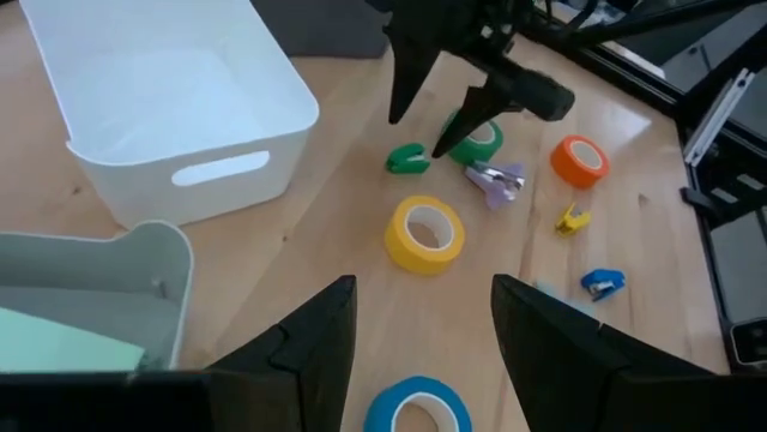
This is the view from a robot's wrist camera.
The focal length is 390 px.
Do you see a blue tape anywhere?
Answer:
yes
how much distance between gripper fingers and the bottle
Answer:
not in frame
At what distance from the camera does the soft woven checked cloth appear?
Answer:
can't see any soft woven checked cloth
